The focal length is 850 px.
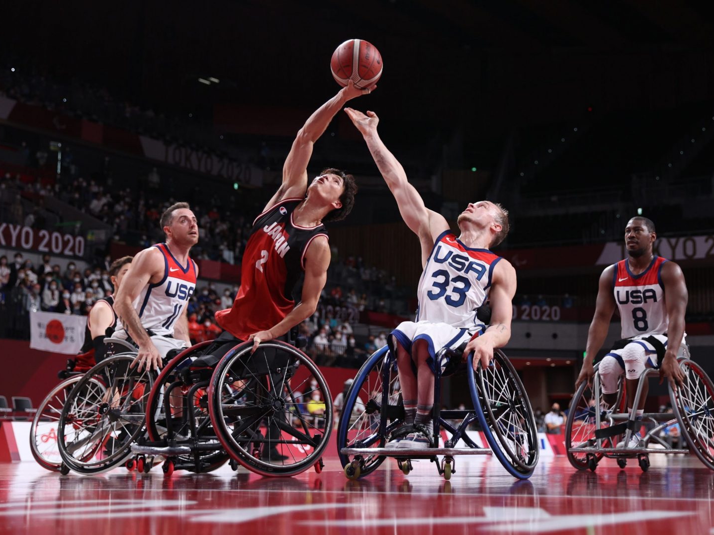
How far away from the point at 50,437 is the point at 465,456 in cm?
768

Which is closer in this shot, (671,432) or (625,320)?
(625,320)

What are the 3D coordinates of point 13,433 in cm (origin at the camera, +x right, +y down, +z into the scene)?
(-375, 182, 932)

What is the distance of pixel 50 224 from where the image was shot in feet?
62.6

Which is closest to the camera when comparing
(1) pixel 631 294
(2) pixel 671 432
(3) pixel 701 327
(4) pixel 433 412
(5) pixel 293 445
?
(4) pixel 433 412

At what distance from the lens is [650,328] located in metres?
5.97

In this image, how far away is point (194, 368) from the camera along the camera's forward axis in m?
4.46

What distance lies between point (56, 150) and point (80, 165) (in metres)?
1.04

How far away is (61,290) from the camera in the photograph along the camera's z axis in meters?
16.0

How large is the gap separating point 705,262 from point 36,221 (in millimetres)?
19813

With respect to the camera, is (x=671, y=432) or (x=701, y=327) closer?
(x=671, y=432)

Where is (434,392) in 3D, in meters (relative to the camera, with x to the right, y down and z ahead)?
(0.39, 0.62, 4.20)

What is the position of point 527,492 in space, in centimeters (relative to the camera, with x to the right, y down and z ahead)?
(72, 94, 354)

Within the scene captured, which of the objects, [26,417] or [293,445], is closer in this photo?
[293,445]

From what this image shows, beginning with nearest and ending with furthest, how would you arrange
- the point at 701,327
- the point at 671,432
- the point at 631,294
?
1. the point at 631,294
2. the point at 671,432
3. the point at 701,327

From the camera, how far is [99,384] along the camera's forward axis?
5.16 metres

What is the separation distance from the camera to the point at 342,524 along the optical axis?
2374 mm

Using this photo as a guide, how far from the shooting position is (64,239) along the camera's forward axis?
61.6 ft

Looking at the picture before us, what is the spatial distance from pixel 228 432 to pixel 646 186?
1033 inches

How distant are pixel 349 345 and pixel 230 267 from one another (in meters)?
4.33

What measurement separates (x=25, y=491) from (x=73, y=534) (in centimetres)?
179

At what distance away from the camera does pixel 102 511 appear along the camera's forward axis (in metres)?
2.77

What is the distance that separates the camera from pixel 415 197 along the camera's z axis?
4.83 meters
